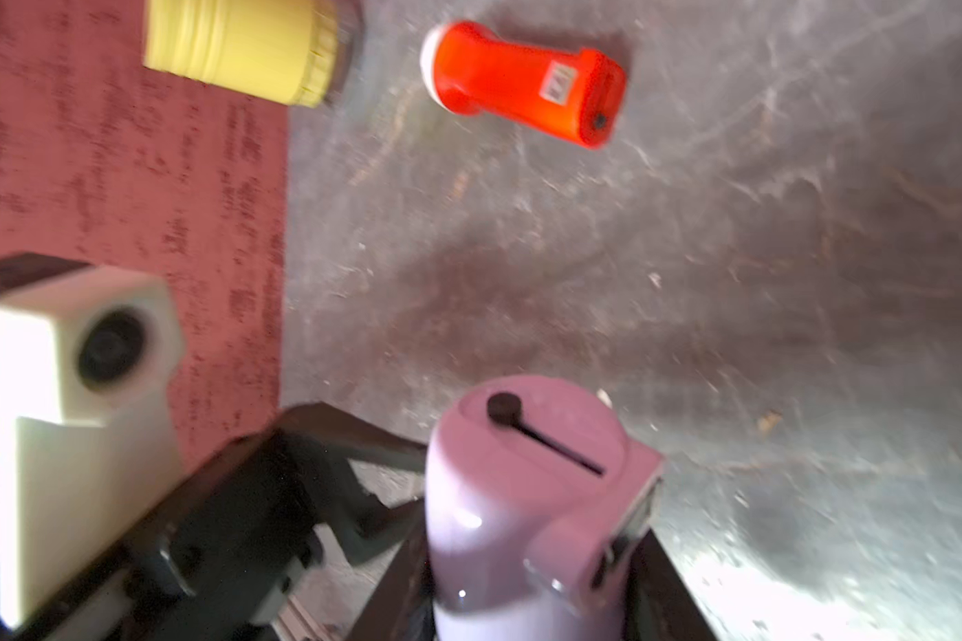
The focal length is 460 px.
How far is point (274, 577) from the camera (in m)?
0.170
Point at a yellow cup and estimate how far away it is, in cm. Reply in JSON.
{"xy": [238, 18], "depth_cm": 37.4}
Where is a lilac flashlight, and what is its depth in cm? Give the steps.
Pixel: (540, 479)
Opposite edges: (428, 540), (638, 540)
Size in pixels = 638 - 428 = 210 px
Physical size ≈ 3.2 cm
Depth = focal length · physical size / size in pixels = 460 · 3.2 / 210 = 7.0 cm
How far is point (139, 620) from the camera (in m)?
0.131
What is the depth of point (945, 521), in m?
0.130
